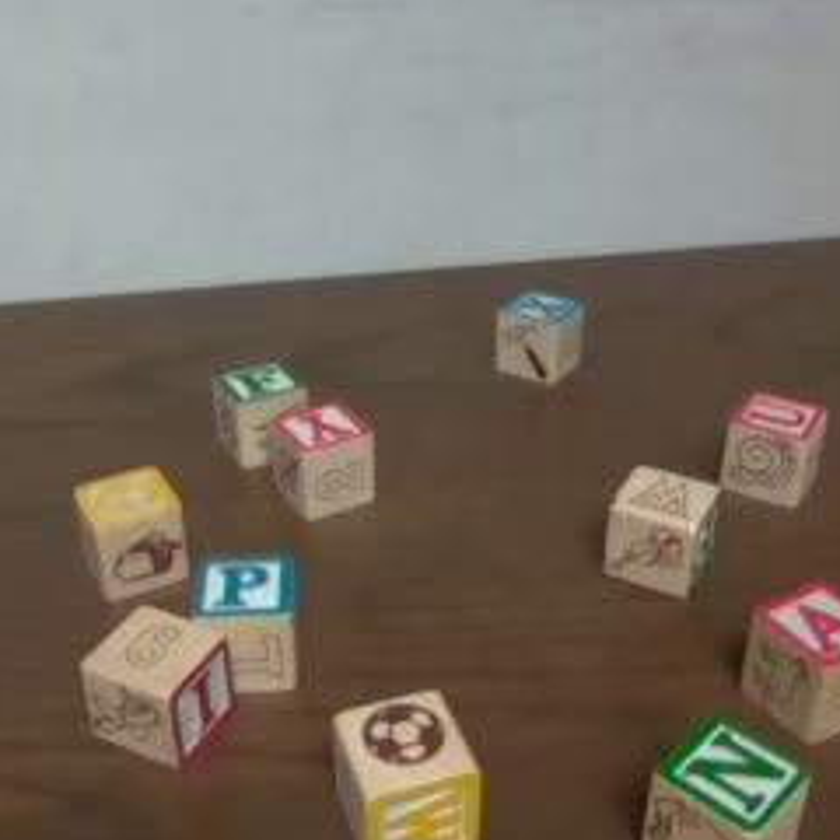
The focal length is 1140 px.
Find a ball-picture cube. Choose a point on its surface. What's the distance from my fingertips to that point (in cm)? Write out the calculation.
Where the fingertips would meet: at (374, 828), depth ≈ 9.5 cm
Ball-picture cube: at (124, 505), depth ≈ 38.3 cm
Forward = object depth - fingertip depth = 38.3 - 9.5 = 28.8 cm
Right of the fingertips ≈ -8.7 cm
Down from the fingertips ≈ -0.7 cm
Total distance = √(forward² + right² + down²) = √(28.8² + (-8.7)² + (-0.7)²) = 30.1 cm
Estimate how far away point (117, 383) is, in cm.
52.5
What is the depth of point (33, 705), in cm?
34.8
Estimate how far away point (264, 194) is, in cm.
60.2
